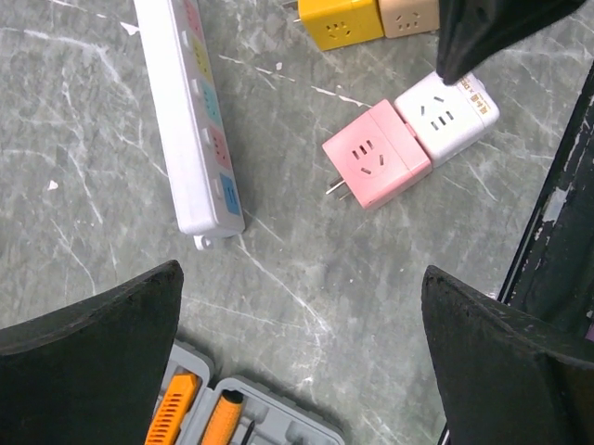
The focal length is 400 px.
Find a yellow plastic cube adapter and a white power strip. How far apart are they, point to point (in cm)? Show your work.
Yellow plastic cube adapter: pixel (342, 22), depth ≈ 32.6 cm
White power strip: pixel (205, 197), depth ≈ 29.3 cm
Offset across the image ≈ 17.8 cm
Depth offset = 32.6 - 29.3 = 3.3 cm
Total distance = √(offset across the image² + depth offset²) = √(17.8² + 3.3²) = 18.1 cm
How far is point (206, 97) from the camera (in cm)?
34.3
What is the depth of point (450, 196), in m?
0.342
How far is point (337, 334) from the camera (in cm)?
35.0
